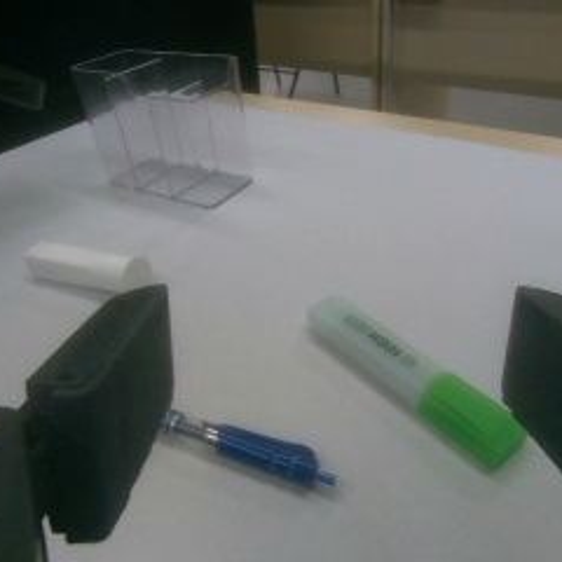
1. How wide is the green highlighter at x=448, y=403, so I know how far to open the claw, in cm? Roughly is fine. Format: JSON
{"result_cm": 2}
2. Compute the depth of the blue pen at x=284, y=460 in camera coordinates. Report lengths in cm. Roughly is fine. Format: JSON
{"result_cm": 20}
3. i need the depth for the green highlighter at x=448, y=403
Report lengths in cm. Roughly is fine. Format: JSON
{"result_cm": 21}
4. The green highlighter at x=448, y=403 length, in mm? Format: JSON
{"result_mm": 115}
